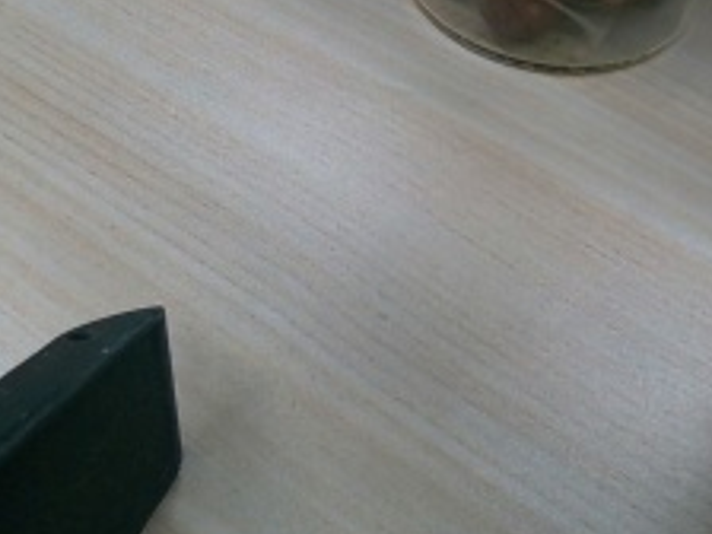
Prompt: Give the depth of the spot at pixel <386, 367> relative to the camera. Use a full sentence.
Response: In camera coordinates, the spot at pixel <386, 367> has a depth of 4.1 inches.

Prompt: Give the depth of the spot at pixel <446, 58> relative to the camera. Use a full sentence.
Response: In camera coordinates, the spot at pixel <446, 58> has a depth of 5.4 inches.

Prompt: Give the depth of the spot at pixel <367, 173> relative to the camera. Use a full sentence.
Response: In camera coordinates, the spot at pixel <367, 173> has a depth of 4.9 inches.

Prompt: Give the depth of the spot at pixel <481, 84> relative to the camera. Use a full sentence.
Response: In camera coordinates, the spot at pixel <481, 84> has a depth of 5.3 inches.

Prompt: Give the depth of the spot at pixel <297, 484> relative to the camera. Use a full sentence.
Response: In camera coordinates, the spot at pixel <297, 484> has a depth of 3.8 inches.

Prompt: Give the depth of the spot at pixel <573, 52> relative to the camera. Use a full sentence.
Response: In camera coordinates, the spot at pixel <573, 52> has a depth of 5.1 inches.

